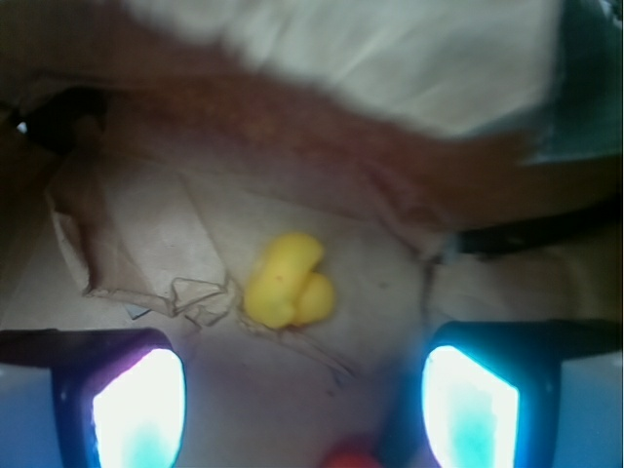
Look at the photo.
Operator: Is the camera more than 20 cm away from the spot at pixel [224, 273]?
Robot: No.
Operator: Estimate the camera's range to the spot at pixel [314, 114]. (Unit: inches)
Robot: 4 in.
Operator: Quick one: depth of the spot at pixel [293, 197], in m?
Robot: 0.13 m.
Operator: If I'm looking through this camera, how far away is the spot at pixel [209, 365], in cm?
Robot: 11 cm.
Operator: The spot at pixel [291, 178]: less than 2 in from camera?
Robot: No.
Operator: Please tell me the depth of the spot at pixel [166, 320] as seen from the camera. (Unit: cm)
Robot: 11 cm.
